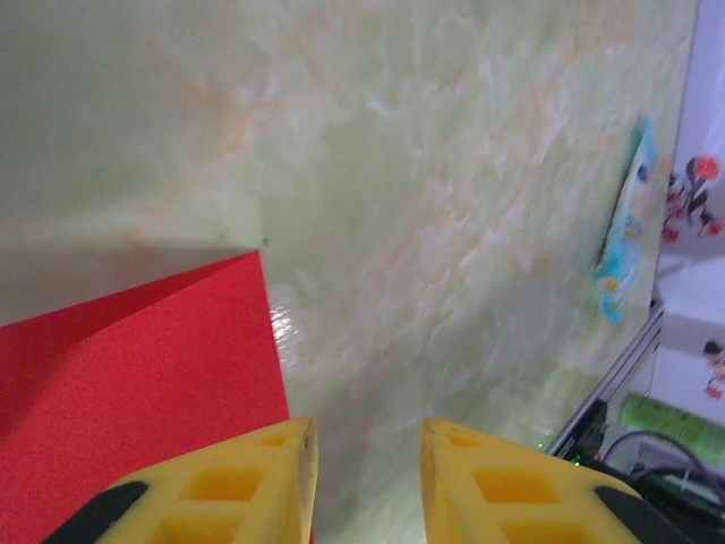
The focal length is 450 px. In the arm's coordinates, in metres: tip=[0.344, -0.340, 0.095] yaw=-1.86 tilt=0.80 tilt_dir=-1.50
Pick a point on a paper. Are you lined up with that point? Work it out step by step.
Paper: at (137, 363)
Spot straight below the gripper: (208, 315)
Offset right in the picture ≈ -0.024 m
Offset up in the picture ≈ -0.009 m
Picture right, in the arm's axes = (cos(yaw), sin(yaw)) = (cos(-1.86), sin(-1.86)) = (-0.285, -0.958)
Picture up, in the arm's axes = (-sin(yaw), cos(yaw)) = (0.958, -0.285)
Move = offset right * picture right + offset up * picture up = -0.024 * (-0.285, -0.958) + (-0.009) * (0.958, -0.285) = (-0.002, 0.026) m
Target = tip + move = (0.344, -0.340) + (-0.002, 0.026) = (0.342, -0.314) m
Length of the move = sqrt((-0.002)^2 + 0.026^2) = 0.026 m
Lined up (within 0.02 m)? 0.026 >= 0.02, so no
